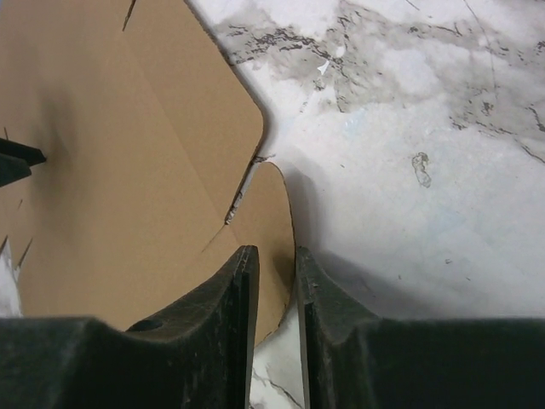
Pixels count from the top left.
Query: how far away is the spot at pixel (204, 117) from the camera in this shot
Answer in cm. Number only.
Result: 20.4
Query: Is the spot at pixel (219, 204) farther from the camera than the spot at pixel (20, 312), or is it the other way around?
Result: spot at pixel (20, 312)
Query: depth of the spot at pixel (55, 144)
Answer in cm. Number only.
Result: 35.4
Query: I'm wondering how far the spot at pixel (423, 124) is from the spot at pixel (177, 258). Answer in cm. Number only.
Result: 15.5
